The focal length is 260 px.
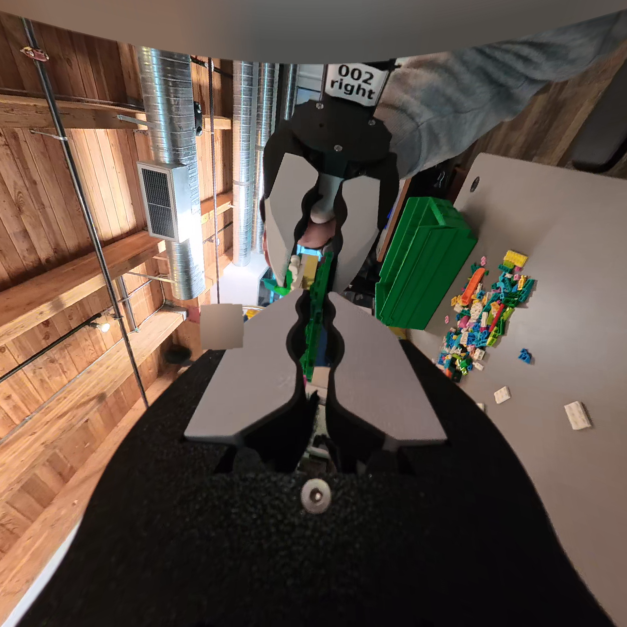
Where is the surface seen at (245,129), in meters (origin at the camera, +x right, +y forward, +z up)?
(-1.082, 4.160, 2.910)

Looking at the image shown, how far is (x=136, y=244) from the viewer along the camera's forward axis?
2.96m

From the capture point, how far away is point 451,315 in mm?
578

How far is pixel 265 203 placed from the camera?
164mm

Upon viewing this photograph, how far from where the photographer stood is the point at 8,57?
5.799 ft

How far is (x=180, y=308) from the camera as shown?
4128 millimetres

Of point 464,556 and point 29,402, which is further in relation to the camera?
point 29,402

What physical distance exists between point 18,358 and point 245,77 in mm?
4373

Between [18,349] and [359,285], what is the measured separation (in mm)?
3040

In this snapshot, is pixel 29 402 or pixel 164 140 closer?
pixel 164 140

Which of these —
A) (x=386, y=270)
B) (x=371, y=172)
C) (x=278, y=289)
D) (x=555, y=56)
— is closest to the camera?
(x=278, y=289)

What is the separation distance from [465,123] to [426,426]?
1.048ft

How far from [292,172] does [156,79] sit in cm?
288.2

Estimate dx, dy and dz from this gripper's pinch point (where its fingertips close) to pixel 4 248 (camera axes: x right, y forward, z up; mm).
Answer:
(-2338, 1848, 481)

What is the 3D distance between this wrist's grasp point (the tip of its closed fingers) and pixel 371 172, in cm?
10.5

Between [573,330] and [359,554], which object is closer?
[359,554]

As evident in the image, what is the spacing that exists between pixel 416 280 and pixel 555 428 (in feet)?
1.26

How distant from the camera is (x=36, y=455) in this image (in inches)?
89.64

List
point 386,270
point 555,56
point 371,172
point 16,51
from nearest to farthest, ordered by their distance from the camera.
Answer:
point 371,172, point 555,56, point 386,270, point 16,51

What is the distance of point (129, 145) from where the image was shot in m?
2.82

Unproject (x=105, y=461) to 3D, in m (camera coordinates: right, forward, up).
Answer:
(-2.669, 3.373, -1.899)

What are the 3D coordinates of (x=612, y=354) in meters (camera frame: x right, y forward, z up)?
(0.283, 0.249, -0.038)

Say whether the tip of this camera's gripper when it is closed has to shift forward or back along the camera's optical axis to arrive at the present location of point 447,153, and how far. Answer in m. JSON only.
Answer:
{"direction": "forward", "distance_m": 0.144}

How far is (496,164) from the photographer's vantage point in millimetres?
548

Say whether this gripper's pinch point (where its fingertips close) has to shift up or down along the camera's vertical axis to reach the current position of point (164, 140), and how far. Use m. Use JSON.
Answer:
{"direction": "up", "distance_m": 1.511}

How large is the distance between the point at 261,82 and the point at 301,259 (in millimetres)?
5635

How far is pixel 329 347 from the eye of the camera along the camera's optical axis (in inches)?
4.08
